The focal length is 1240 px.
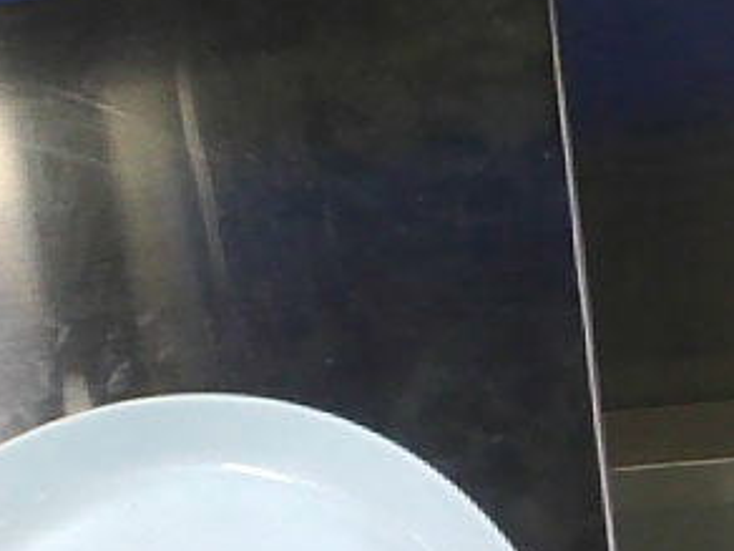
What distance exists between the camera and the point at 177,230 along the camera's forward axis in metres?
0.355

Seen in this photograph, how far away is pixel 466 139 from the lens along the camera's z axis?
1.169 feet

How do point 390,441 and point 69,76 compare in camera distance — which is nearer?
point 390,441

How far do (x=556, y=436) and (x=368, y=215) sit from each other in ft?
0.287

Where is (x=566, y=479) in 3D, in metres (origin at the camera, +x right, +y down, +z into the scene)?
(0.046, 0.047, 0.287)

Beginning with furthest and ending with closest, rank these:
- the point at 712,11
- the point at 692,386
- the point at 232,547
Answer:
the point at 712,11 → the point at 692,386 → the point at 232,547

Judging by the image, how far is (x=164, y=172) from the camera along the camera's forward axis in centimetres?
36.9

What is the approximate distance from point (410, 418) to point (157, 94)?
14.5 cm

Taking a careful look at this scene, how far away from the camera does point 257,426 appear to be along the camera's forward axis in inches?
11.45

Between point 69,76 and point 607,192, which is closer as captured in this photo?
point 69,76

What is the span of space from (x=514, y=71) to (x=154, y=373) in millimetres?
136

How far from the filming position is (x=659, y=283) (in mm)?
814

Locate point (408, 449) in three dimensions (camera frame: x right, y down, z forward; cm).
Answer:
(1.0, 4.2, 30.0)

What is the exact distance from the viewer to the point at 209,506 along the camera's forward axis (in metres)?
0.295

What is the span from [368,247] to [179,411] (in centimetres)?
7.5

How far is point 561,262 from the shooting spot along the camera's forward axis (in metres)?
0.325

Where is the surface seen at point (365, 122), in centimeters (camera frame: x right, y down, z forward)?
(0.0, -4.5, 36.7)

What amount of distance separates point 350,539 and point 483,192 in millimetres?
109

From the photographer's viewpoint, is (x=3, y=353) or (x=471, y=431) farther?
(x=3, y=353)

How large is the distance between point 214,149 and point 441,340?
0.099 meters

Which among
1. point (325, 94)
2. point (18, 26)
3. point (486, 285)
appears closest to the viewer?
point (486, 285)

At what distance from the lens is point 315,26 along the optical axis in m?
0.395

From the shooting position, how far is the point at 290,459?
0.291 m
